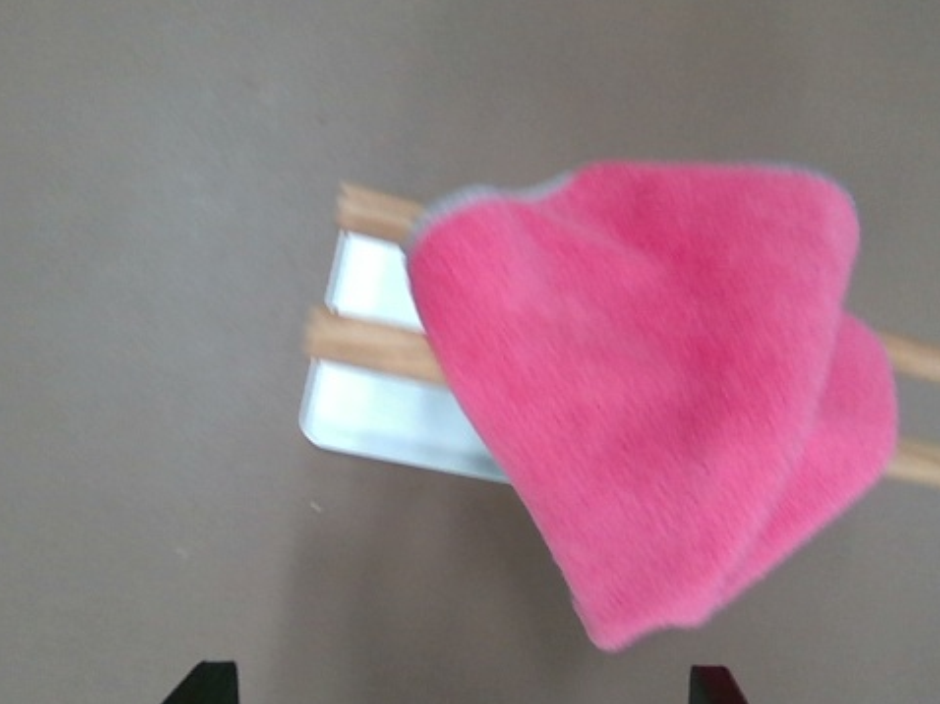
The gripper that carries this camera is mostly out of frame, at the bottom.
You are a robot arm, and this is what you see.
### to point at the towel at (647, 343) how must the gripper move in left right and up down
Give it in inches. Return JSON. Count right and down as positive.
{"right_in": 1.7, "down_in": -2.8}

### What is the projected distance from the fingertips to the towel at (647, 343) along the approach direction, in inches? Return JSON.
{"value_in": 1.5}

